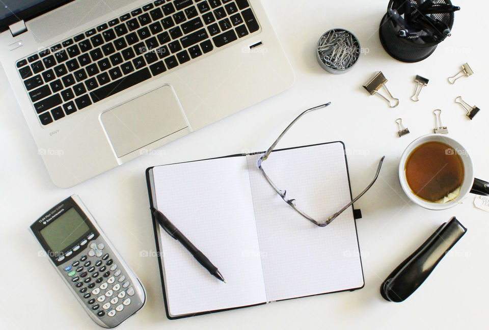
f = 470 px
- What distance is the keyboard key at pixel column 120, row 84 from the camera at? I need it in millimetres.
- 652 mm.
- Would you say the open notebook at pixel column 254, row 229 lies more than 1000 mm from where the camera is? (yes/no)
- No.
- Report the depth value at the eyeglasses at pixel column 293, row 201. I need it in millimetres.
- 667 mm.
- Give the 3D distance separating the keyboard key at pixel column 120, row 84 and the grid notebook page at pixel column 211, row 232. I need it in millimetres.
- 241 mm.
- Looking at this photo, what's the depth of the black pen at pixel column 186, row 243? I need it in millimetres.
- 649 mm.
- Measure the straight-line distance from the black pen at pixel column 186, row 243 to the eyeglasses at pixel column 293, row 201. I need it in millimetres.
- 161 mm.
